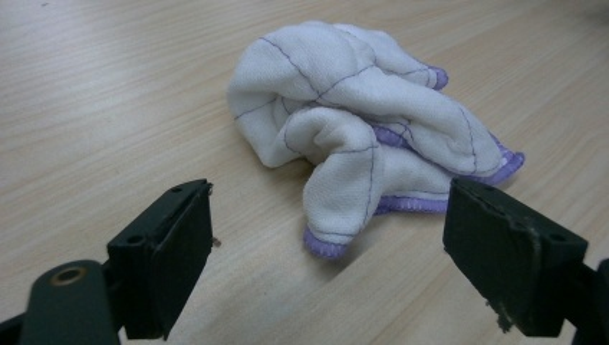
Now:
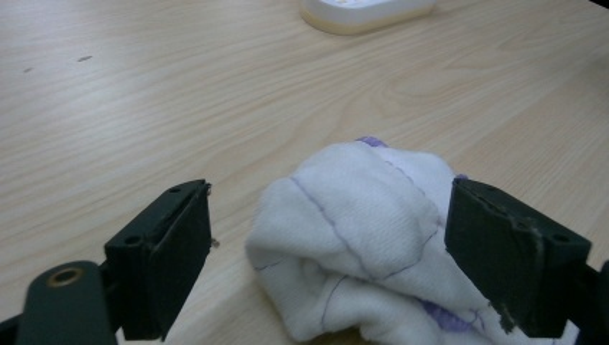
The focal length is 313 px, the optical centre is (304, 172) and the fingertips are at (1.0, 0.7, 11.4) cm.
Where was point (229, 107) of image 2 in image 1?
[218, 28]
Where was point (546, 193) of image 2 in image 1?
[499, 88]
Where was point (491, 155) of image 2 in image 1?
[452, 62]
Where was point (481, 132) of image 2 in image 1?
[445, 45]
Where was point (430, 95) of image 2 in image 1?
[399, 19]
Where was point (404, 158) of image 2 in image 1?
[356, 30]
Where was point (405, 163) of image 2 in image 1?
[356, 31]
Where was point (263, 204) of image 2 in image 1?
[238, 61]
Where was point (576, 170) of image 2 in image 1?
[529, 73]
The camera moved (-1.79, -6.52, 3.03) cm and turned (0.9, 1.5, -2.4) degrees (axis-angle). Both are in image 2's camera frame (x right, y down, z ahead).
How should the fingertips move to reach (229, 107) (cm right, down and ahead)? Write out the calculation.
Match in image 1: (218, 28)
Lens distortion: small
Corrected for the turn = (218, 28) rotated by (-0.9, -1.5, 2.4) degrees = (216, 29)
Disparity in y = 29 - 107 = -78 px
Pixels from centre = 29 - 172 = -143 px
Depth = (focal length * move down - pixels from centre * move ahead) / disparity = (313 * (-6.52) - (-143) * 3.03) / (-78) = (-2040.76 - (-433.29)) / (-78) = -1607.47 / (-78) = 20.6 cm
Right of the camera = (x - centre x) * depth / focal length = (229 - 304) * 20.6 / 313 = -4.9 cm
Down from the camera = (y - centre y) * depth / focal length = (107 - 172) * 20.6 / 313 = -4.3 cm
From the fingertips = (right, down, depth) - fingertips = (-4.9, -4.3, 20.6) - (1.0, 0.7, 11.4) = (-5.9, -5.0, 9.2) cm
If I closed now, would that point be between the fingertips? no
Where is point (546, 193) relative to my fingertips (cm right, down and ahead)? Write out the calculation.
Match in image 1: (499, 88)
Lens distortion: small
Corrected for the turn = (499, 88) rotated by (-0.9, -1.5, 2.4) degrees = (490, 102)
Disparity in y = 102 - 193 = -91 px
Pixels from centre = 102 - 172 = -70 px
Depth = (focal length * move down - pixels from centre * move ahead) / disparity = (313 * (-6.52) - (-70) * 3.03) / (-91) = (-2040.76 - (-212.1)) / (-91) = -1828.66 / (-91) = 20.1 cm
Right of the camera ≈ 15.7 cm
Down from the camera ≈ 1.3 cm
From the fingertips = (right, down, depth) - fingertips = (15.7, 1.3, 20.1) - (1.0, 0.7, 11.4) = (14.7, 0.6, 8.7) cm
If I closed now, would that point be between the fingertips? no
